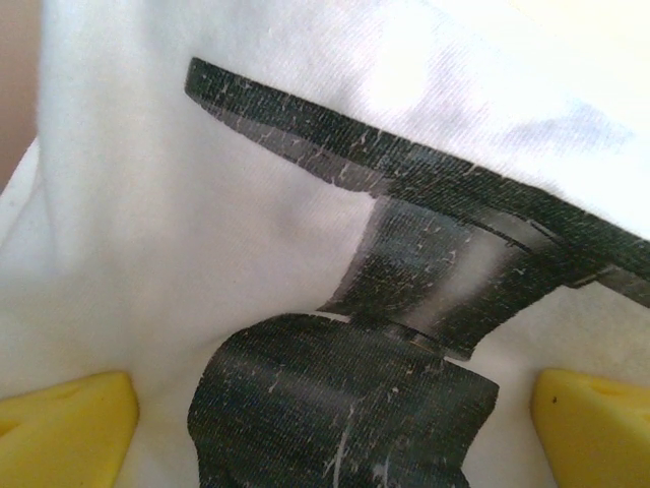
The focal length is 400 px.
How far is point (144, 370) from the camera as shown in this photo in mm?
96

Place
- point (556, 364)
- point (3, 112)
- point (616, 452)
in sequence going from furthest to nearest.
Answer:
point (3, 112) > point (556, 364) > point (616, 452)

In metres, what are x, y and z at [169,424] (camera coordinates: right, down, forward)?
(-0.037, 0.043, 0.094)

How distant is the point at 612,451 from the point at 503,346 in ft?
0.091

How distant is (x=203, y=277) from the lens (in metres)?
0.094

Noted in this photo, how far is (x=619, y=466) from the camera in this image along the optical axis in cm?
6.7

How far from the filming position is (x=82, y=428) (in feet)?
0.251

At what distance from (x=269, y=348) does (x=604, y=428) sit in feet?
0.219

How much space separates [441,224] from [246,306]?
1.90 inches

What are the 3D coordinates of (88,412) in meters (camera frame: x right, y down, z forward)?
(-0.047, 0.033, 0.078)

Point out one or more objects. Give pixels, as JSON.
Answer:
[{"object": "top t-shirt", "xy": [153, 234]}]

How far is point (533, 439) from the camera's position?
9.0 centimetres

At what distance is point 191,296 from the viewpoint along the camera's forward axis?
95 mm

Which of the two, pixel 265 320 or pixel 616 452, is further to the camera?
pixel 265 320

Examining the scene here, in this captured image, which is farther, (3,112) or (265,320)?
(3,112)

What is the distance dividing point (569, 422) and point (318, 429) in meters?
0.051

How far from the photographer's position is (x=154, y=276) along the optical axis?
0.096 metres

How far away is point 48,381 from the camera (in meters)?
0.092
